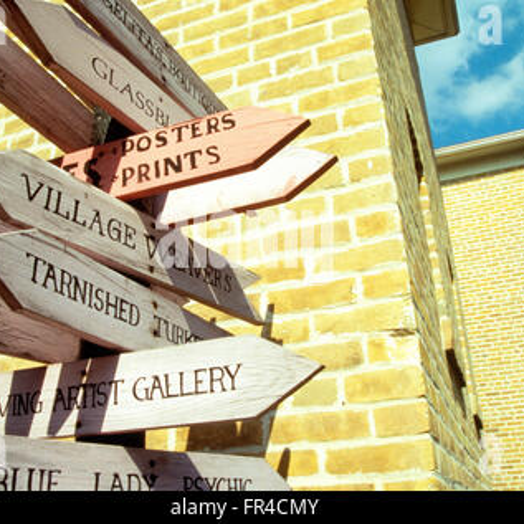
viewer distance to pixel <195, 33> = 2.05 metres
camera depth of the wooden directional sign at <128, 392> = 1.06 metres
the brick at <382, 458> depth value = 1.40 metres
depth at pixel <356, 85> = 1.73 metres
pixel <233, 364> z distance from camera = 1.05 metres
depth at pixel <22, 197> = 1.03 metres
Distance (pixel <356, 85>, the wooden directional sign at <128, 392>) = 1.02 metres
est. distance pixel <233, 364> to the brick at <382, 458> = 0.51 metres
